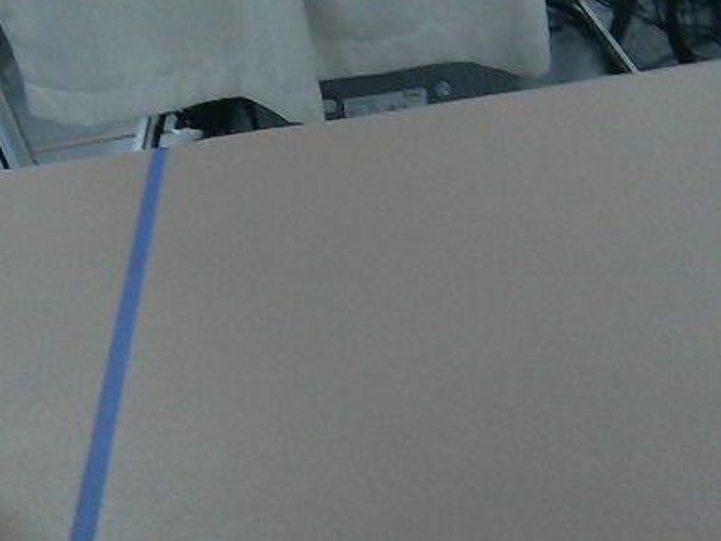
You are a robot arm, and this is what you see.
[request] Guess how far pixel 51,518 is from the lens. (in mm) Just the number.
[reply] 321
[request] distance from camera to pixel 197,281 in mm? Just the number.
[reply] 427
[request] How far is pixel 86,270 from where the picture was taken in mm? Just the number.
[reply] 445
[request] Compute the norm of the vector from pixel 326,347 to pixel 683,263. (in mm) Just the number.
[reply] 165
[request] Tell me the distance from the viewpoint to pixel 326,347. (in mm) Just the number.
[reply] 380
[request] Find the real distance, not the image one, between pixel 51,518 and pixel 137,265. (in mm) Just the number.
[reply] 158
